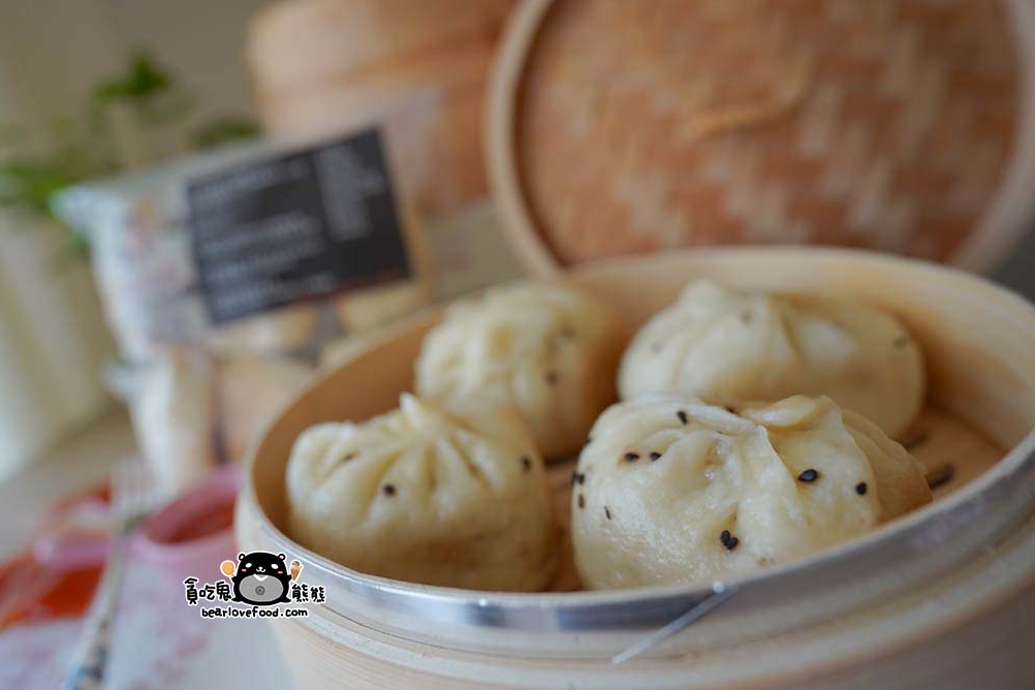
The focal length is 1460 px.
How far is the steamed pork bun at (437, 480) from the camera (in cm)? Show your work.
Edges: (285, 470), (554, 508)
True size ≈ 6.7 cm
Size in pixels = √((554 - 285)² + (508 - 470)²) = 272 px
Distance = focal length · true size / size in pixels = 1460 · 6.7 / 272 = 36.0 cm
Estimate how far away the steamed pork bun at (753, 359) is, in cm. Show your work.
Edges: (628, 343), (926, 383)
True size ≈ 7.9 cm
Size in pixels = √((926 - 628)² + (383 - 343)²) = 301 px
Distance = focal length · true size / size in pixels = 1460 · 7.9 / 301 = 38.3 cm
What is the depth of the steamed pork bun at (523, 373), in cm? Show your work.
Edges: (444, 312), (612, 400)
True size ≈ 5.4 cm
Size in pixels = √((612 - 444)² + (400 - 312)²) = 190 px
Distance = focal length · true size / size in pixels = 1460 · 5.4 / 190 = 41.5 cm
